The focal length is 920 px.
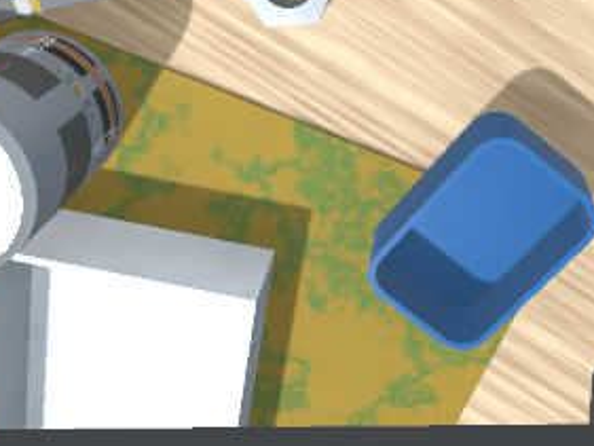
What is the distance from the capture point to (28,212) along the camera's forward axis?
1.122ft

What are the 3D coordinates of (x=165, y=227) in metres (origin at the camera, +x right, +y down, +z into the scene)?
(-0.065, 0.002, 0.459)

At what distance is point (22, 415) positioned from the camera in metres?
0.507

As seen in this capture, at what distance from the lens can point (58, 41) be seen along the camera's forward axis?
0.412 meters

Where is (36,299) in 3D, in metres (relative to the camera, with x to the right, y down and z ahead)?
(-0.135, 0.039, 0.483)

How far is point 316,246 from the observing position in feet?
1.482

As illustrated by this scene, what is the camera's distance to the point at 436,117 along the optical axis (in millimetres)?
420

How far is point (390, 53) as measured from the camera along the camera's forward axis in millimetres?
412

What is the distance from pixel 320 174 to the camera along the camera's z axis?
0.436 meters

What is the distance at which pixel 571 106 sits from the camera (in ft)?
1.345
